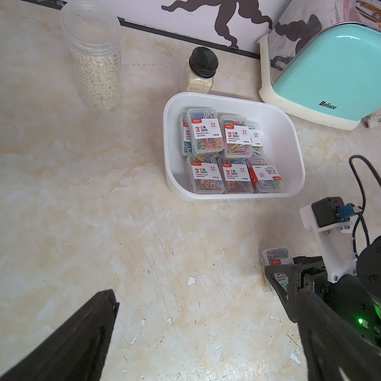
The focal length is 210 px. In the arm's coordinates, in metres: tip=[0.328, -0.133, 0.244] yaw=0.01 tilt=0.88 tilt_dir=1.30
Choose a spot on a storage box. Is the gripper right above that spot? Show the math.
Storage box: pixel (297, 155)
Spot straight below the gripper: (148, 282)
Gap right in the image ≈ 0.239 m
Gap up in the image ≈ 0.194 m
Image right, in the arm's axes = (cos(yaw), sin(yaw)) = (cos(0.01), sin(0.01)) = (1.000, 0.010)
Image up, in the arm's axes = (-sin(yaw), cos(yaw)) = (-0.010, 1.000)
Move = gap right * image right + gap up * image up = 0.239 * (1.000, 0.010) + 0.194 * (-0.010, 1.000) = (0.237, 0.196) m
Target = tip + move = (0.328, -0.133) + (0.237, 0.196) = (0.565, 0.063) m
Distance to move = sqrt(0.237^2 + 0.196^2) = 0.308 m
Lined up (within 0.02 m)? 0.308 >= 0.02, so no
